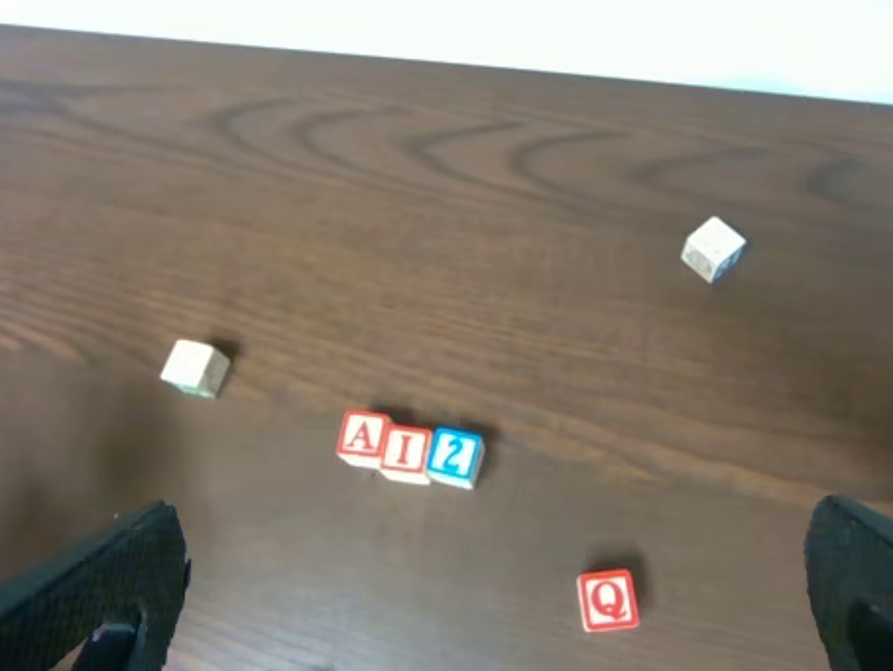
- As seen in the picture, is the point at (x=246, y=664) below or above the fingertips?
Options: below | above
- below
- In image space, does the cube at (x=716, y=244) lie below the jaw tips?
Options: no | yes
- no
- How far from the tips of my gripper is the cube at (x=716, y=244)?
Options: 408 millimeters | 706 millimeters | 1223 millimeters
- 408 millimeters
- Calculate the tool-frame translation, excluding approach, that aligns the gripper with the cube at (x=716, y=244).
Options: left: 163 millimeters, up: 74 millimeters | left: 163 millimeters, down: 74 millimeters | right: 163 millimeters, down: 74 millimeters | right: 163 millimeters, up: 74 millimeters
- right: 163 millimeters, down: 74 millimeters
